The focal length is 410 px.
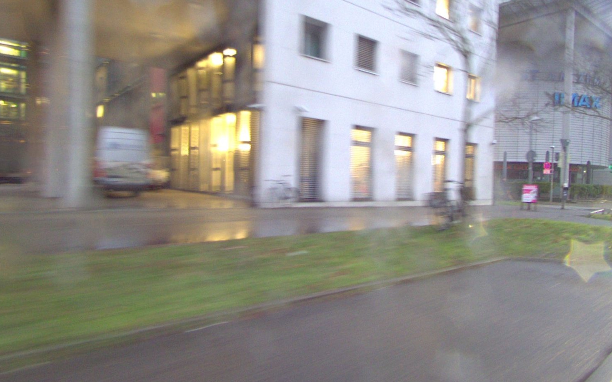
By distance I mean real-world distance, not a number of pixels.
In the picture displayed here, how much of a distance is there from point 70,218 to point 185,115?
47.0 feet

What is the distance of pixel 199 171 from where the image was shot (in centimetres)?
2180

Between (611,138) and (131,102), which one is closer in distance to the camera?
(131,102)

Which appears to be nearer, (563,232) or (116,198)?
(563,232)

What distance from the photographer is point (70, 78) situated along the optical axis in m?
10.9

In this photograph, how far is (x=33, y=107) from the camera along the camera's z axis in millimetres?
20047

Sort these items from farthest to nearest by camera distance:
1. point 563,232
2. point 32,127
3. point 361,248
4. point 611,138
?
point 611,138 > point 32,127 > point 563,232 > point 361,248

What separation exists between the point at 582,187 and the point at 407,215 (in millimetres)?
31438

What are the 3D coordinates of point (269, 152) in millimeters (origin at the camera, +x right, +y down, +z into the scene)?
(-1200, -1231, 13754)

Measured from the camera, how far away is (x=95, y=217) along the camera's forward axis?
30.3 feet

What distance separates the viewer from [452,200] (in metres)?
9.54

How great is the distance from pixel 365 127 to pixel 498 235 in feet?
28.8

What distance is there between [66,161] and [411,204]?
44.0ft

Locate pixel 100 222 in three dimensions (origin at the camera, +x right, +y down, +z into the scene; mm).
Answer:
(-4234, 618, 8539)

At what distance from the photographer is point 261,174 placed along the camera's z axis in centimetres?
1392

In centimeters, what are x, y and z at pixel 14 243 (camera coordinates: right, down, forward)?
(-425, 73, 605)

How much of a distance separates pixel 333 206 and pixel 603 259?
871 cm

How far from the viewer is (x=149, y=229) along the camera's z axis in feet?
25.7

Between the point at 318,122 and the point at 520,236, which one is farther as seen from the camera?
the point at 318,122

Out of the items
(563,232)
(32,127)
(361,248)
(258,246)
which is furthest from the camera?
(32,127)

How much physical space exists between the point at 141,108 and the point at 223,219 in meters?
22.5

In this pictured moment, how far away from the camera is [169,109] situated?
24.8 metres

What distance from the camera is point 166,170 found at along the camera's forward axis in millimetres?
21708
